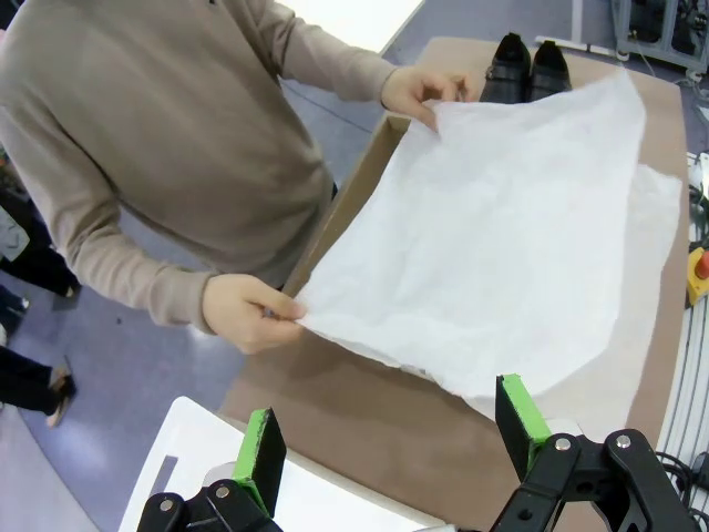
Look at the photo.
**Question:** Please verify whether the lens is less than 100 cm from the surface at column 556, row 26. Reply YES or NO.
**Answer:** NO

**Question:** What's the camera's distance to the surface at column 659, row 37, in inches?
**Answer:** 58.7 in

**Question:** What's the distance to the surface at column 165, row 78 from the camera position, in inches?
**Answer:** 18.0 in

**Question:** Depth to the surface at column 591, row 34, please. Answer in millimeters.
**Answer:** 1877 mm

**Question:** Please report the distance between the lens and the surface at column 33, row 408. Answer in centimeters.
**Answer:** 179.8 cm

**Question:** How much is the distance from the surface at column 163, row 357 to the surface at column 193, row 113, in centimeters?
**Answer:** 169.7 cm

